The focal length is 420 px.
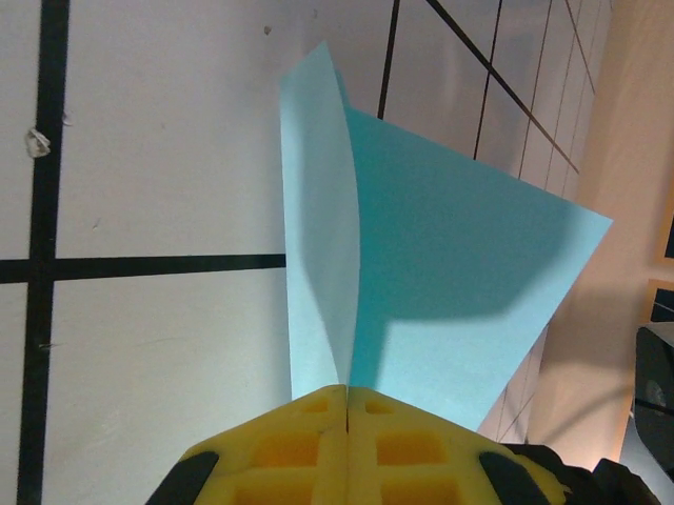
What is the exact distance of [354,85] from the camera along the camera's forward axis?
130mm

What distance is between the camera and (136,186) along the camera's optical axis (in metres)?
0.081

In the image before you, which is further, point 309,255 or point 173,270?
point 309,255

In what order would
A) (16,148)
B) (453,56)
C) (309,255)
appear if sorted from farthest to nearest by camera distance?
(453,56) > (309,255) > (16,148)

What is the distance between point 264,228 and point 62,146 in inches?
1.99

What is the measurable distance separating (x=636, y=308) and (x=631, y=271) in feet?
0.164

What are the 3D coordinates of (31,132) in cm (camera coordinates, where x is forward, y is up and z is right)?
(6.6, 2.0, -4.9)

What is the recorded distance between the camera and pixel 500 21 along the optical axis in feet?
0.719

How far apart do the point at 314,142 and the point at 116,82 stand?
45 millimetres

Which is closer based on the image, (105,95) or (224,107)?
(105,95)

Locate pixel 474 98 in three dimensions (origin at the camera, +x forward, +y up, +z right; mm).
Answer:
(209, 79, 70)

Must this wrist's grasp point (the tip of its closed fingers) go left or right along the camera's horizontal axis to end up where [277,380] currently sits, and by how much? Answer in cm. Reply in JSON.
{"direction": "left", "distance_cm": 1.9}

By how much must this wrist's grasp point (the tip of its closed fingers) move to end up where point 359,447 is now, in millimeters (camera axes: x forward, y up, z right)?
(-28, 4, 2)

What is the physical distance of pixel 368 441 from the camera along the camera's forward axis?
6.8 cm

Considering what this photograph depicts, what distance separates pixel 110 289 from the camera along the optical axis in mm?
81

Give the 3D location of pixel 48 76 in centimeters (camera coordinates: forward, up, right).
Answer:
(6.7, 2.9, -4.6)

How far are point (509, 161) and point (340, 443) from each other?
25.9 centimetres

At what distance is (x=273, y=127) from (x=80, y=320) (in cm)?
6.2

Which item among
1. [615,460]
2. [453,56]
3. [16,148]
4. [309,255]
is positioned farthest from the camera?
[615,460]

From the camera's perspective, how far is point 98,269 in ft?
0.257

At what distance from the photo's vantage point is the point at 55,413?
0.252 ft

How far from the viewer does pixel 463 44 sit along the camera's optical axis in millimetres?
189

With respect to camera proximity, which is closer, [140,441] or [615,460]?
[140,441]

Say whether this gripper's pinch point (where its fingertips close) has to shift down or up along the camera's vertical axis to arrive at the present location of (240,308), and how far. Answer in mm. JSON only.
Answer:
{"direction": "up", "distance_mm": 20}

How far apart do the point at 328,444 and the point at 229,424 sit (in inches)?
2.22

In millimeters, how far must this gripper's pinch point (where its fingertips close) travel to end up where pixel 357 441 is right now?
27

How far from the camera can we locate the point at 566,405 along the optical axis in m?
0.609
